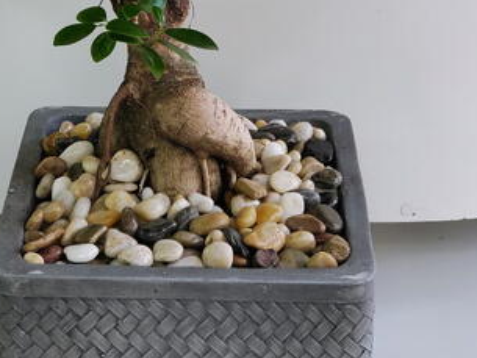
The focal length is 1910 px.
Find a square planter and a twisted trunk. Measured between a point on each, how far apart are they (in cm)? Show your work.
Square planter: at (182, 319), depth ≈ 170.7 cm
Twisted trunk: at (177, 121), depth ≈ 185.9 cm
Offset across the image ≈ 16.8 cm
Depth offset = 185.9 - 170.7 = 15.2 cm
Total distance = sqrt(offset across the image^2 + depth offset^2) = sqrt(16.8^2 + 15.2^2) = 22.7 cm
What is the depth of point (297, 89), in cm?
232.7
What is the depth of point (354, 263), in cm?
171.9
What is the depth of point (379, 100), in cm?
232.8
